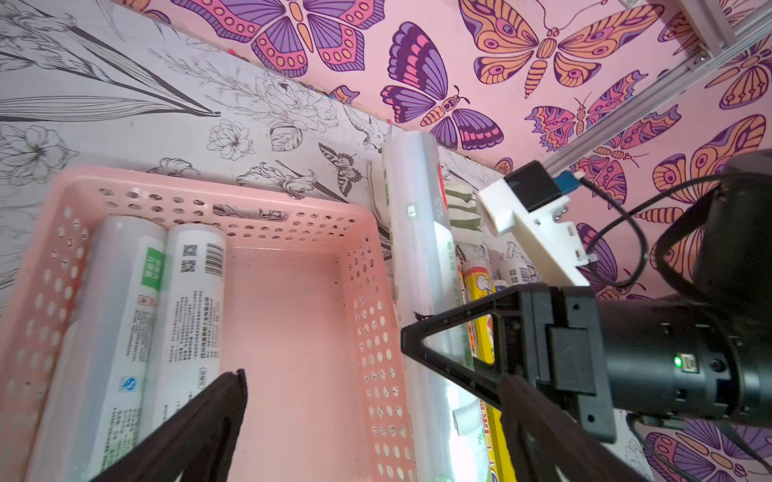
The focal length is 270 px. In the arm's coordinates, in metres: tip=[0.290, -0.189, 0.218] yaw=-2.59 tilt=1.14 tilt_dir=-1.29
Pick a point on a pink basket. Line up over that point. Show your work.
Pink basket: pixel (309, 325)
Where the gripper would land: (261, 415)
Offset right in the image ≈ 0.033 m
Offset up in the image ≈ 0.079 m
Image right, in the arm's axes = (cos(yaw), sin(yaw)) = (cos(-2.59), sin(-2.59)) = (-0.852, -0.524)
Image up, in the arm's axes = (-sin(yaw), cos(yaw)) = (0.524, -0.852)
Move = offset right * image right + offset up * image up = 0.033 * (-0.852, -0.524) + 0.079 * (0.524, -0.852) = (0.013, -0.085) m
Goal = tip + move = (0.290, -0.189) + (0.013, -0.085) = (0.303, -0.274) m
Distance to move = sqrt(0.013^2 + (-0.085)^2) = 0.086 m
Lined up before moving (within 0.02 m)? 0.086 >= 0.02, so no
